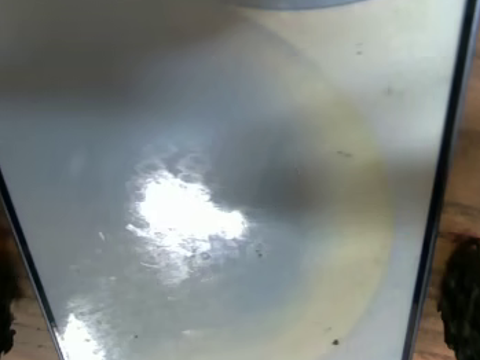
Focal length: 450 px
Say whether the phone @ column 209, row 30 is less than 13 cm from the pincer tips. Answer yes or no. yes
